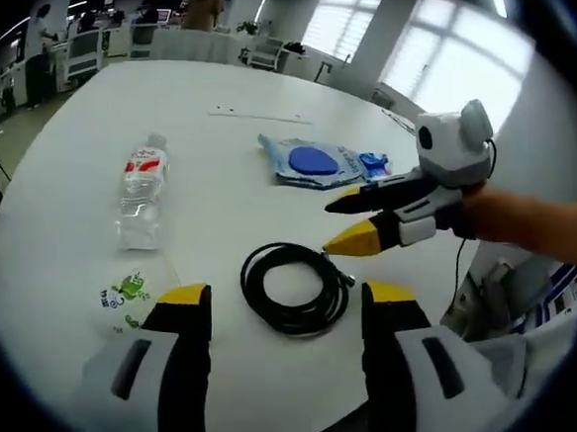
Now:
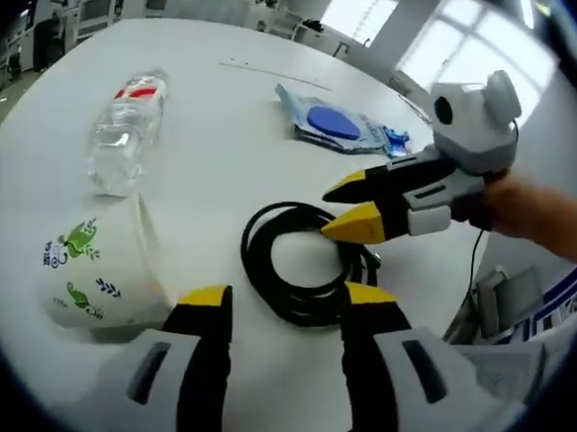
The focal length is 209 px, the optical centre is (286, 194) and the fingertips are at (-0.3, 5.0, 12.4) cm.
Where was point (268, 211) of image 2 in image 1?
[260, 251]
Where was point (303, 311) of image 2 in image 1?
[294, 324]
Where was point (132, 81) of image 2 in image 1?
[137, 153]
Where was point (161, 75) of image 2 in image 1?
[160, 142]
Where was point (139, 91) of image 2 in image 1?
[145, 164]
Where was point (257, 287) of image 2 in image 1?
[256, 309]
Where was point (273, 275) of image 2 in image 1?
[267, 299]
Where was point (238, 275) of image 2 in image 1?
[240, 303]
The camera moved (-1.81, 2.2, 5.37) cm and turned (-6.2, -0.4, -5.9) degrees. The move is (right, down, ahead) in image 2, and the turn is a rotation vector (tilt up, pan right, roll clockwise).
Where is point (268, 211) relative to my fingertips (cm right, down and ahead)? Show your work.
In image 1: (260, 251)
Lens distortion: too large to triangulate
Depth by eye ≈ 17.2 cm
Right of the camera = (x - centre x) × depth / focal length = (268 - 286) × 17.2 / 209 = -1.5 cm
Down from the camera = (y - centre y) × depth / focal length = (211 - 194) × 17.2 / 209 = 1.4 cm
Offset = (right, down, depth) - fingertips = (-1.5, 1.4, 17.2) - (-0.3, 5.0, 12.4) = (-1.2, -3.6, 4.8) cm
If I closed now, would that point be between the fingertips? no
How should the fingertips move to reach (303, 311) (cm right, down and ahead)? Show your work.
In image 1: (294, 324)
Lens distortion: too large to triangulate
Depth by eye ≈ 13.4 cm
Right of the camera ≈ 1.2 cm
Down from the camera ≈ 8.5 cm
Offset = (right, down, depth) - fingertips = (1.2, 8.5, 13.4) - (-0.3, 5.0, 12.4) = (1.5, 3.5, 1.0) cm
If I closed now, would that point be between the fingertips? no
